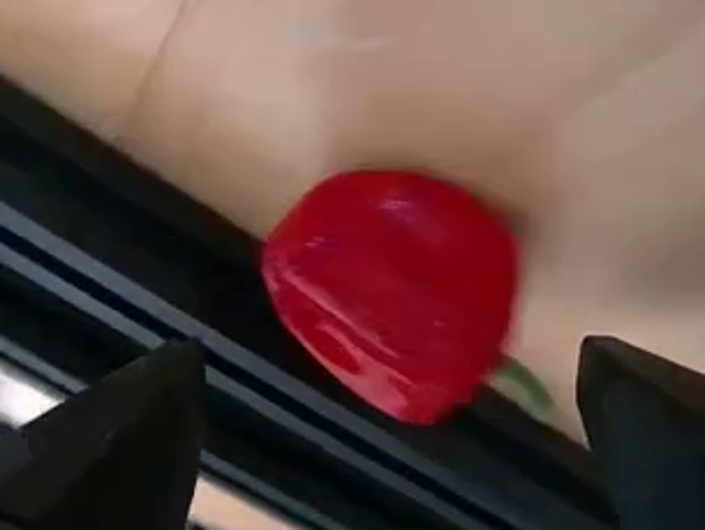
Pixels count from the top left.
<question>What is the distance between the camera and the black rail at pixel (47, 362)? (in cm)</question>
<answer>15.5 cm</answer>
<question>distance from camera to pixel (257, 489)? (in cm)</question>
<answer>17.7 cm</answer>
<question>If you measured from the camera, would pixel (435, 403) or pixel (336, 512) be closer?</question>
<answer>pixel (435, 403)</answer>
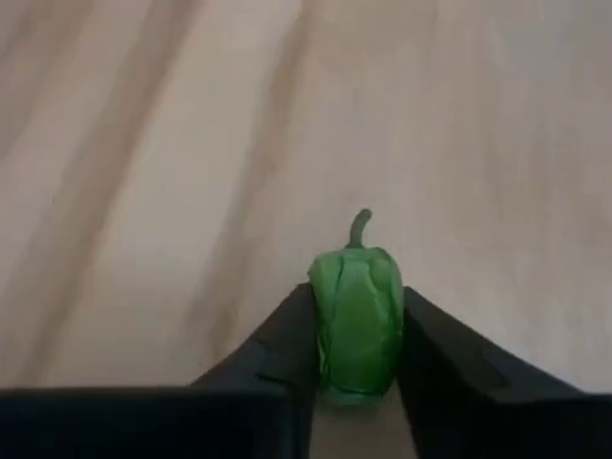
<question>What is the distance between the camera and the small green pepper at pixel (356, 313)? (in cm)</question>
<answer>8.9 cm</answer>
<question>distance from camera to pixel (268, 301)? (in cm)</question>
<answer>11.6 cm</answer>
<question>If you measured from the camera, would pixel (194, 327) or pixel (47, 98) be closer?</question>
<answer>pixel (194, 327)</answer>
